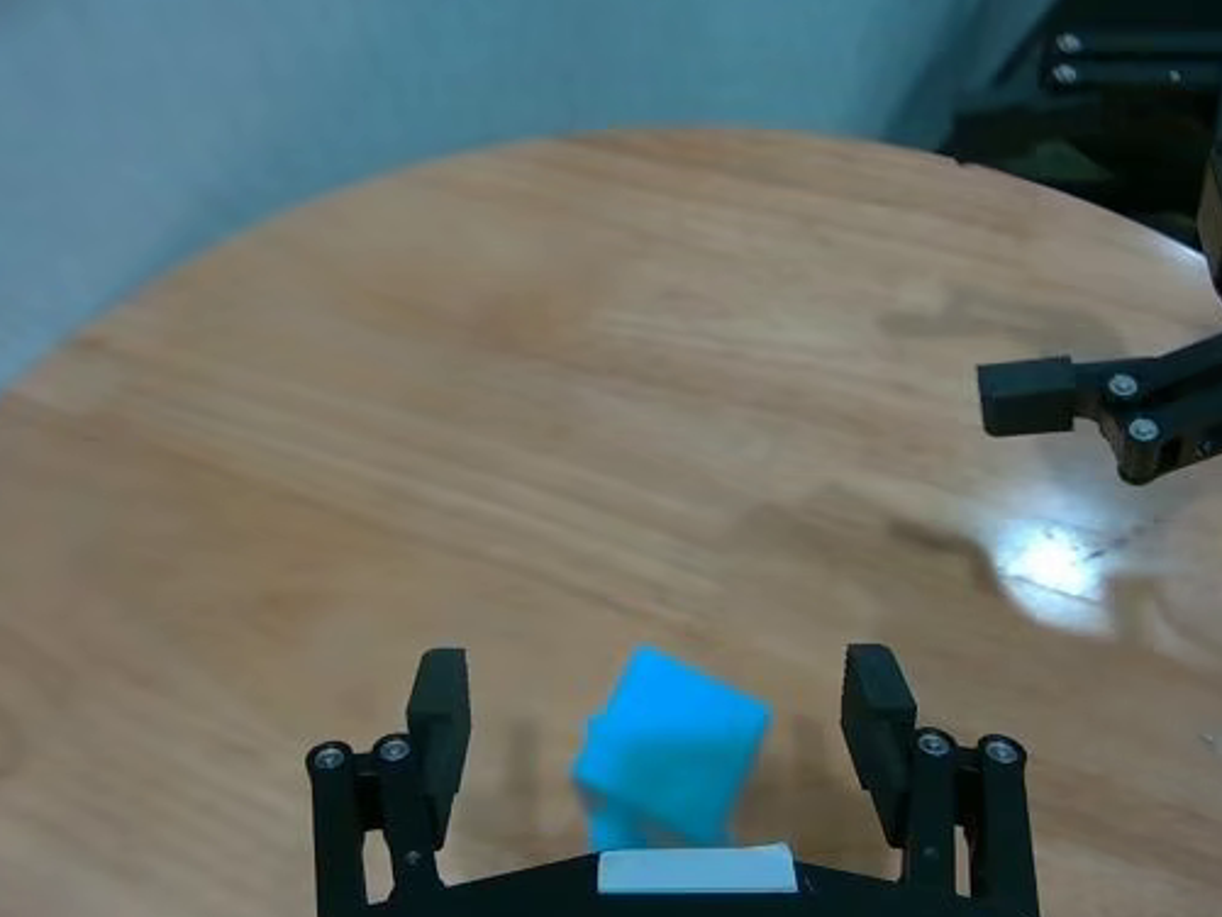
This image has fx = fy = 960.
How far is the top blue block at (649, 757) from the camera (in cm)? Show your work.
Actual size ≈ 3.1 cm
Endpoints: (584, 736), (742, 787)
Size in pixels = √((742 - 584)² + (787 - 736)²) = 166 px
Distance = focal length × actual size / size in pixels = 960 × 3.1 / 166 = 17.9 cm
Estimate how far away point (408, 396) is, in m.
0.348
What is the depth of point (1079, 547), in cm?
29.5
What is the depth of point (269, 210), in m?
0.433
